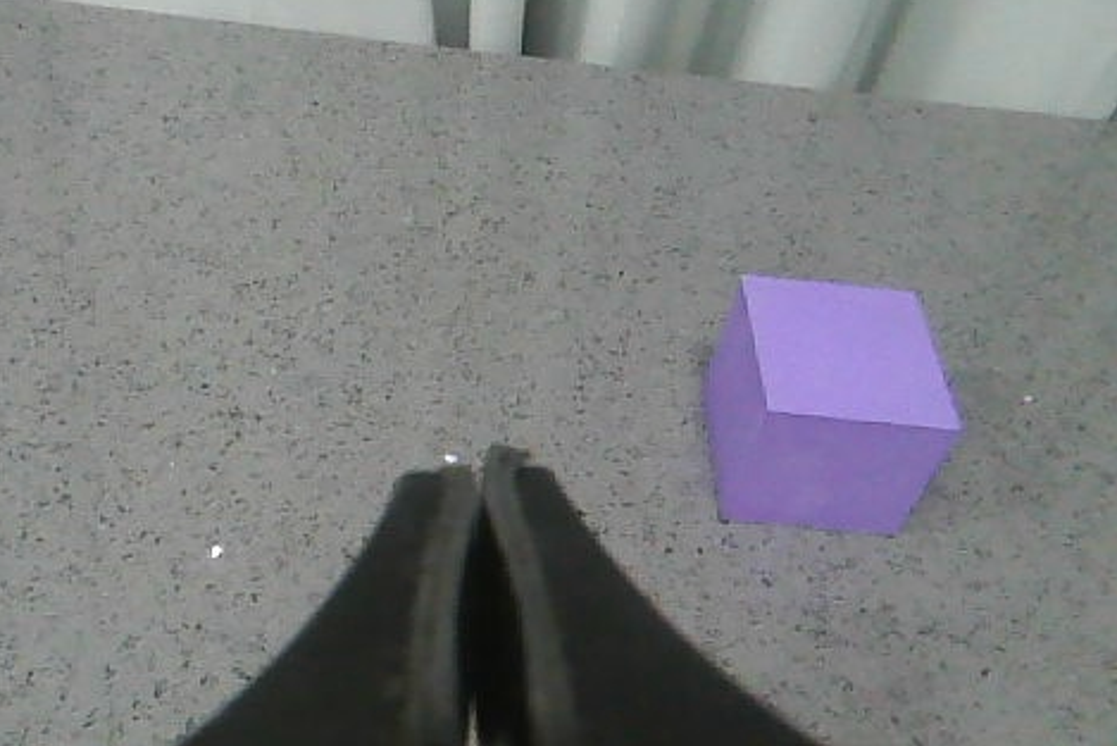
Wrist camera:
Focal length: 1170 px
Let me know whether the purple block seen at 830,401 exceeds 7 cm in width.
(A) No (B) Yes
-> B
